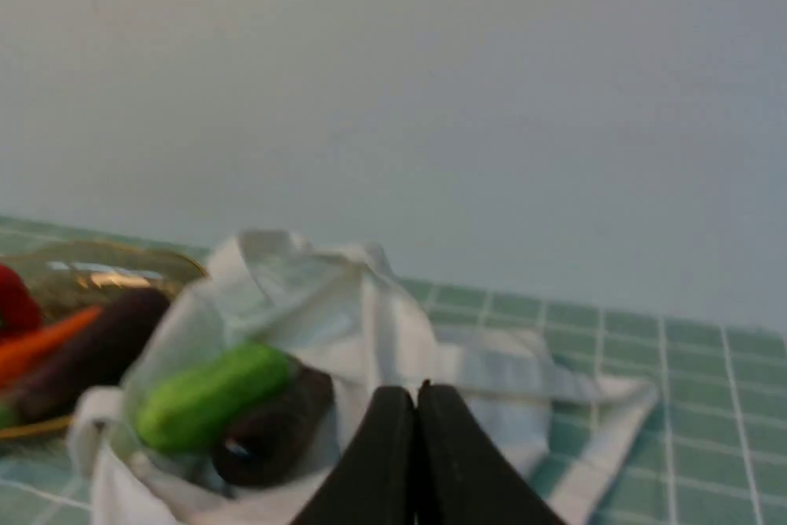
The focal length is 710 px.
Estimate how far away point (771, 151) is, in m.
0.448
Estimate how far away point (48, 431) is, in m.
0.378
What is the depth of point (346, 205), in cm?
55.6
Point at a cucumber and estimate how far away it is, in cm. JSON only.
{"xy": [204, 397], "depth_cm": 37.3}
